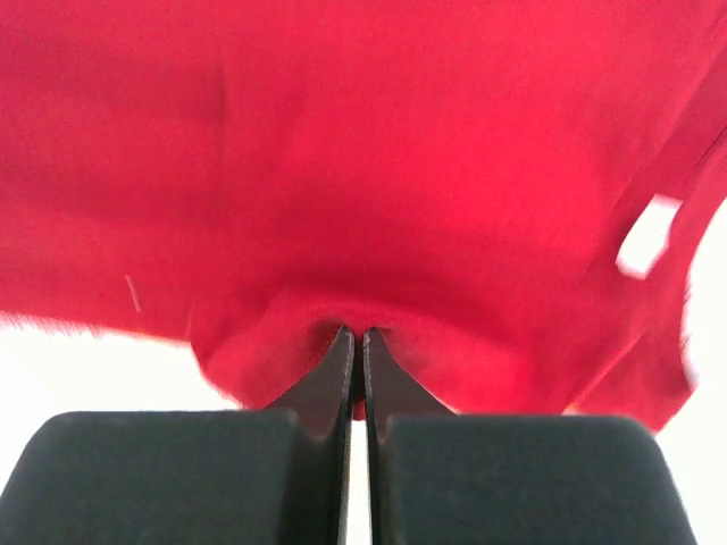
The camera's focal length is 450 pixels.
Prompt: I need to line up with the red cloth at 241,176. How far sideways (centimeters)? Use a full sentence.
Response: In the left-right direction, the red cloth at 241,176 is displaced from the claw by 5.8 cm left.

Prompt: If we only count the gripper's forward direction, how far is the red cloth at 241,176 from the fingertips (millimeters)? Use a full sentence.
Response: The approach-axis offset between the TCP and the red cloth at 241,176 is 93 mm.

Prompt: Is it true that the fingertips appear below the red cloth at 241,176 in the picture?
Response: Yes.

